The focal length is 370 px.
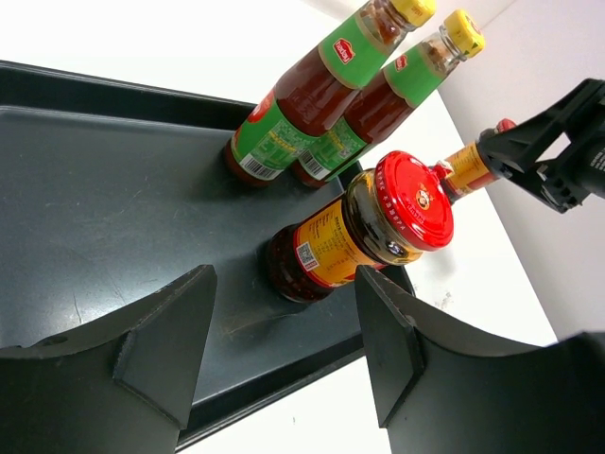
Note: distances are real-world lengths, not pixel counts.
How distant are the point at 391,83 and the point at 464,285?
0.319 m

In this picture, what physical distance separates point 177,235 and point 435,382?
230 millimetres

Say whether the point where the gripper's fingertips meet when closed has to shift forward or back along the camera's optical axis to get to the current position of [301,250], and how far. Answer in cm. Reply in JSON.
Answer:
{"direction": "forward", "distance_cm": 10.9}

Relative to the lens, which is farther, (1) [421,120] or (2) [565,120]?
(1) [421,120]

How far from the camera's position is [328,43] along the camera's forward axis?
0.232 meters

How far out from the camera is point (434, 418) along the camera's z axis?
0.215ft

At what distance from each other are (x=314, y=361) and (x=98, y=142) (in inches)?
8.86

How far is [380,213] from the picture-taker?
0.676 feet

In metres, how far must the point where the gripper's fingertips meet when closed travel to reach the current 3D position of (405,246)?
0.091

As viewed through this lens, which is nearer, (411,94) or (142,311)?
(142,311)

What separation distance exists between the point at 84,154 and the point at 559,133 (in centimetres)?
41.9

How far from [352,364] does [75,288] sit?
0.727ft

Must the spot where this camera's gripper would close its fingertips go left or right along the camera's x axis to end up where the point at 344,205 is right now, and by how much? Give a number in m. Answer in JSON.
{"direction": "right", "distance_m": 0.035}

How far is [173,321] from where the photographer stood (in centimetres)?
10.3

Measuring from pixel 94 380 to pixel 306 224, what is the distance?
0.202 metres

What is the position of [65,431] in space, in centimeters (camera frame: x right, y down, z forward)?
(-3.8, 3.3, 6.1)

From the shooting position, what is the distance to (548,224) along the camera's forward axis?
0.667 metres

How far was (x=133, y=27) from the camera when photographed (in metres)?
0.320

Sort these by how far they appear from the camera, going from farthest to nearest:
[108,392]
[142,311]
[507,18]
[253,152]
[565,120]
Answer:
[507,18] > [565,120] > [253,152] > [142,311] > [108,392]

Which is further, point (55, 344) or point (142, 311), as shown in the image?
point (142, 311)

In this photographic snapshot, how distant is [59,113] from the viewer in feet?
0.811

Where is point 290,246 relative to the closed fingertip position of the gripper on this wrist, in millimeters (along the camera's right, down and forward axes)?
(1, -6, 118)

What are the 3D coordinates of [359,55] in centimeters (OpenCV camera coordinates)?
(3.9, -10.8, 22.3)

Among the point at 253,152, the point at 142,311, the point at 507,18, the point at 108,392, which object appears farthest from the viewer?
the point at 507,18

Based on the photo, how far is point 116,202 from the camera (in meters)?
0.248

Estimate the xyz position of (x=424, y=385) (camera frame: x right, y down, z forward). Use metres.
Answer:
(0.024, 0.029, 0.068)

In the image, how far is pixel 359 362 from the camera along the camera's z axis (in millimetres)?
324
